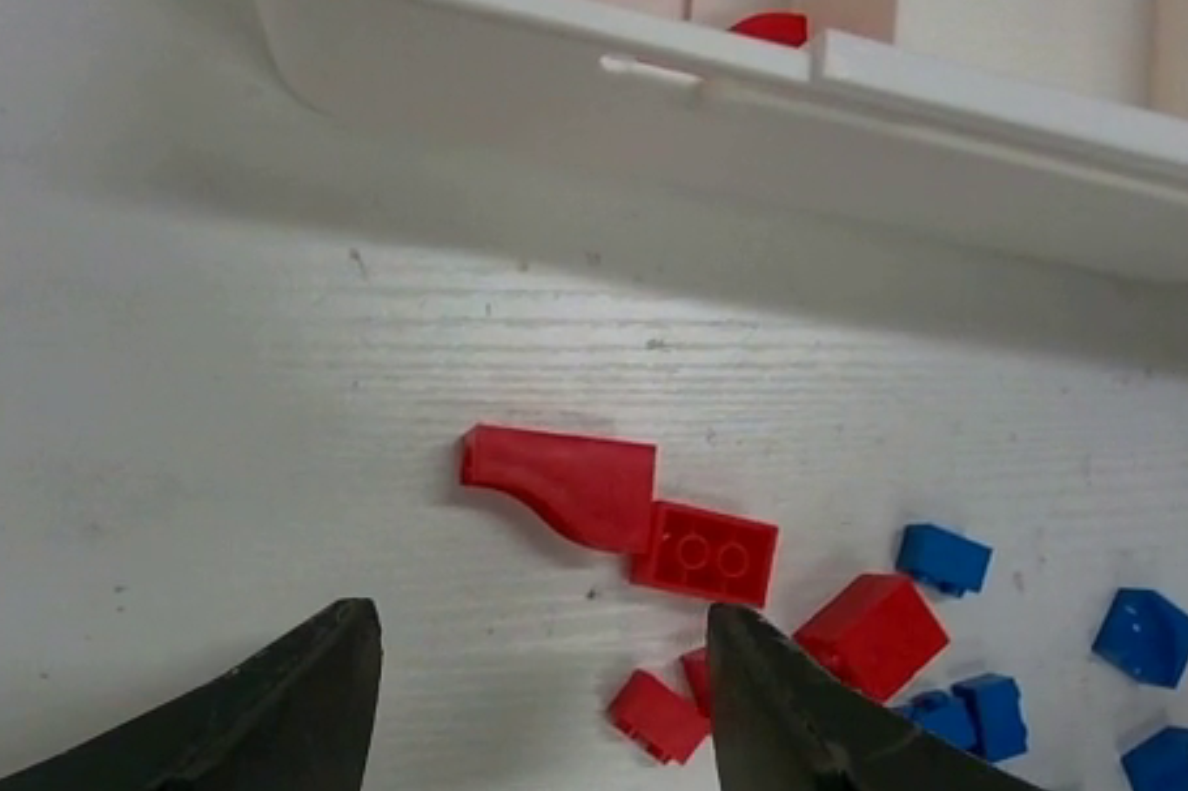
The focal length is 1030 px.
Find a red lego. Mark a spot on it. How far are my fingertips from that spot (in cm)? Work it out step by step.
Where the fingertips would meet: at (556, 625), depth ≈ 14.9 cm
Red lego: at (878, 635), depth ≈ 18.9 cm
Forward = object depth - fingertip depth = 18.9 - 14.9 = 4.0 cm
Right of the fingertips ≈ 5.8 cm
Down from the fingertips ≈ 0.6 cm
Distance = sqrt(forward^2 + right^2 + down^2) = sqrt(4.0^2 + 5.8^2 + 0.6^2) = 7.1 cm
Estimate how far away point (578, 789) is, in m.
0.188
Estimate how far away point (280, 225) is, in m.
0.176
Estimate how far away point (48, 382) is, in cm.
16.6
